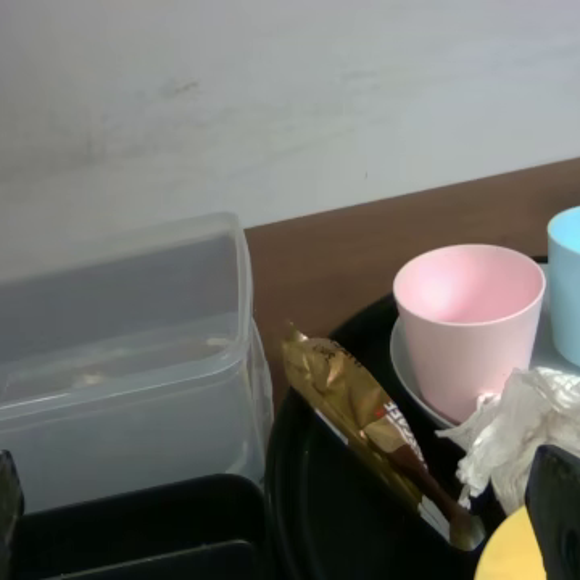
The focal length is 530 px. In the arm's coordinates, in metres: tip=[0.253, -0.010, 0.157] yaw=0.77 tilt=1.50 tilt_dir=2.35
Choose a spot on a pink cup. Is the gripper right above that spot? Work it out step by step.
Pink cup: pixel (468, 289)
Spot straight below the gripper: below the image
Error right in the image ≈ 0.096 m
Error up in the image ≈ 0.199 m
Image right, in the arm's axes = (cos(yaw), sin(yaw)) = (cos(0.77), sin(0.77)) = (0.718, 0.696)
Image up, in the arm's axes = (-sin(yaw), cos(yaw)) = (-0.696, 0.718)
Move = error right * image right + error up * image up = 0.096 * (0.718, 0.696) + 0.199 * (-0.696, 0.718) = (-0.070, 0.210) m
Goal = tip + move = (0.253, -0.010) + (-0.070, 0.210) = (0.183, 0.200) m
Length of the move = sqrt((-0.070)^2 + 0.210^2) = 0.221 m
Lined up (within 0.02 m)? 0.221 >= 0.02, so no
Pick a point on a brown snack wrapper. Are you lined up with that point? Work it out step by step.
Brown snack wrapper: pixel (332, 381)
Spot straight below the gripper: below the image
Error right in the image ≈ 0.009 m
Error up in the image ≈ 0.176 m
Image right, in the arm's axes = (cos(yaw), sin(yaw)) = (cos(0.77), sin(0.77)) = (0.718, 0.696)
Image up, in the arm's axes = (-sin(yaw), cos(yaw)) = (-0.696, 0.718)
Move = error right * image right + error up * image up = 0.009 * (0.718, 0.696) + 0.176 * (-0.696, 0.718) = (-0.116, 0.133) m
Goal = tip + move = (0.253, -0.010) + (-0.116, 0.133) = (0.137, 0.123) m
Length of the move = sqrt((-0.116)^2 + 0.133^2) = 0.176 m
Lined up (within 0.02 m)? 0.176 >= 0.02, so no
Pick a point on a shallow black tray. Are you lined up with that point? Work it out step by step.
Shallow black tray: pixel (350, 534)
Spot straight below the gripper: below the image
Error right in the image ≈ 0.008 m
Error up in the image ≈ 0.101 m
Image right, in the arm's axes = (cos(yaw), sin(yaw)) = (cos(0.77), sin(0.77)) = (0.718, 0.696)
Image up, in the arm's axes = (-sin(yaw), cos(yaw)) = (-0.696, 0.718)
Move = error right * image right + error up * image up = 0.008 * (0.718, 0.696) + 0.101 * (-0.696, 0.718) = (-0.065, 0.078) m
Goal = tip + move = (0.253, -0.010) + (-0.065, 0.078) = (0.188, 0.068) m
Length of the move = sqrt((-0.065)^2 + 0.078^2) = 0.102 m
Lined up (within 0.02 m)? 0.102 >= 0.02, so no
